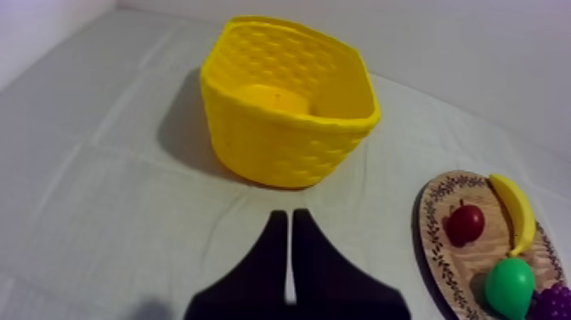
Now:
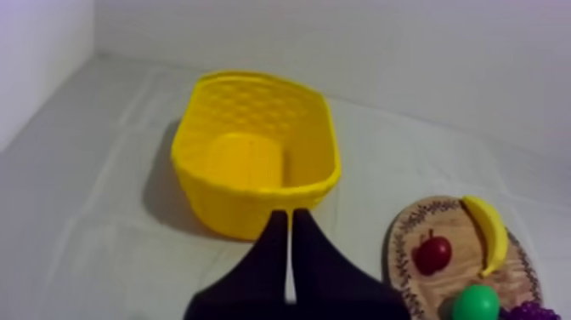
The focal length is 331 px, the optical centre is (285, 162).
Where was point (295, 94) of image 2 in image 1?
[328, 47]
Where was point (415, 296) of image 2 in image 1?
[447, 265]
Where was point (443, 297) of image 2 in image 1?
[474, 272]
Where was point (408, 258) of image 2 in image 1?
[439, 226]
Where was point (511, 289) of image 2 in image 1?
[538, 274]
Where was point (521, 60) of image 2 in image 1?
[546, 52]
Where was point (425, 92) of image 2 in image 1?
[451, 74]
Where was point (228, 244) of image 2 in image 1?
[249, 188]
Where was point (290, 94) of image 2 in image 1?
[322, 47]
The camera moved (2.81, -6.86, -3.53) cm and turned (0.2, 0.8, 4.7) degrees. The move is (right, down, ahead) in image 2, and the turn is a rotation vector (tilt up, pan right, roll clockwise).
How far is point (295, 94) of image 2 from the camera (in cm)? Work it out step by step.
Same point in image 1: (328, 47)
Lens distortion: too large to triangulate
Estimated depth ≈ 50.7 cm
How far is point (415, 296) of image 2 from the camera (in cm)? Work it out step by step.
Same point in image 1: (447, 265)
Lens distortion: too large to triangulate
Estimated depth ≈ 38.8 cm
